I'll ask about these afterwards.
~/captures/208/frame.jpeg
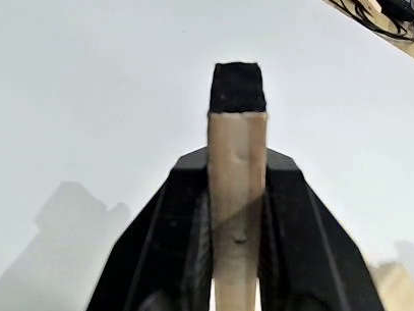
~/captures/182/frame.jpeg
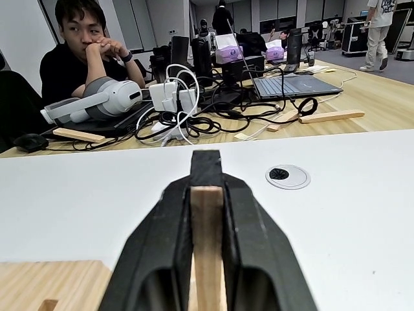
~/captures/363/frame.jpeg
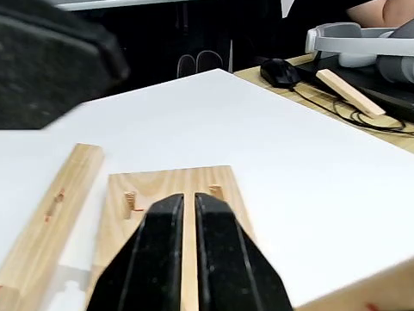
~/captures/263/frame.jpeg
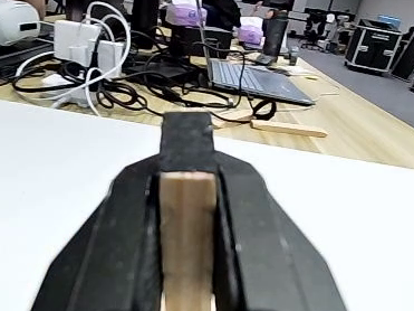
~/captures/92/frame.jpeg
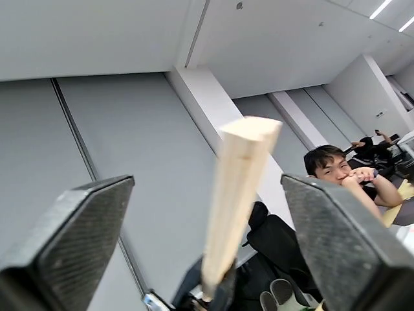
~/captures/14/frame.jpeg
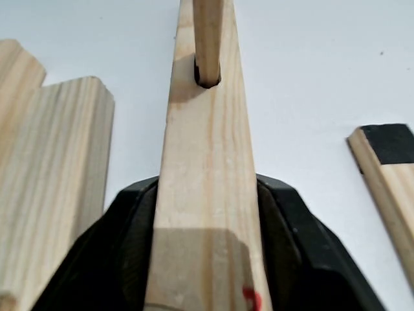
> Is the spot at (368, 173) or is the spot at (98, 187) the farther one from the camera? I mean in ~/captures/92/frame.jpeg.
The spot at (368, 173).
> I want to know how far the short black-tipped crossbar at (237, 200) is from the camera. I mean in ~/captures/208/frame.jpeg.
Approximately 0.070 m.
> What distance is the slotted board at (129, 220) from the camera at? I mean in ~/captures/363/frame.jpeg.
Approximately 0.211 m.
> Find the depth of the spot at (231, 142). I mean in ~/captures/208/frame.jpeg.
Approximately 0.063 m.
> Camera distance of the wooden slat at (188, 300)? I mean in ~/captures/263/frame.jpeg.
Approximately 0.088 m.
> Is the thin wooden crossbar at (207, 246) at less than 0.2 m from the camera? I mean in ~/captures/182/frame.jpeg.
Yes.
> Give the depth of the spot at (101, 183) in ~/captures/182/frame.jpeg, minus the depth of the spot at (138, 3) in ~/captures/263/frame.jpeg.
-0.744 m.
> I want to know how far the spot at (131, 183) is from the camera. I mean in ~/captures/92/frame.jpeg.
Approximately 0.097 m.
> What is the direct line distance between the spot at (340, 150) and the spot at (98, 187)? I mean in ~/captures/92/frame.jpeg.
Approximately 1.233 m.
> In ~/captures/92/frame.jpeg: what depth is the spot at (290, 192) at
Approximately 0.090 m.
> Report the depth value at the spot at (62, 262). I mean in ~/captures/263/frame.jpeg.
Approximately 0.062 m.
